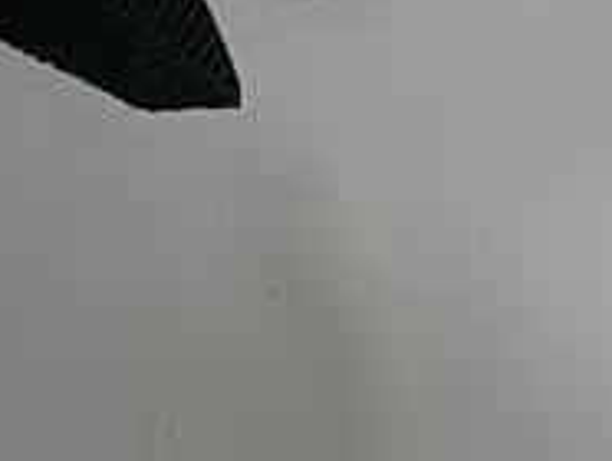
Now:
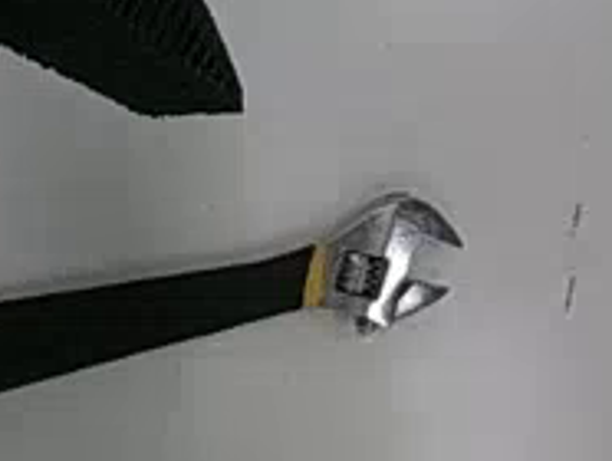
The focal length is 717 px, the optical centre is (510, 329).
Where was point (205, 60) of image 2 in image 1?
on the gripper
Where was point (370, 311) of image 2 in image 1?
out of view
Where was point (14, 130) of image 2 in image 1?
out of view
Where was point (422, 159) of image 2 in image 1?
out of view
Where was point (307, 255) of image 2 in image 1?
out of view
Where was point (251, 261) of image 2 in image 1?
out of view
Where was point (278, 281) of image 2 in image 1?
out of view
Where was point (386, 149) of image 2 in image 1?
out of view
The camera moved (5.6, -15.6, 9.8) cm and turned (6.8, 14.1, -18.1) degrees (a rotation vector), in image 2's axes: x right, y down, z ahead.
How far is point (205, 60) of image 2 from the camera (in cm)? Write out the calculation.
In image 1: it moves with the camera, so can't triangulate
Estimated depth ≈ 14.9 cm
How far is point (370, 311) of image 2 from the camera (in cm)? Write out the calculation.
In image 1: out of view, so can't triangulate
Estimated depth ≈ 26.6 cm
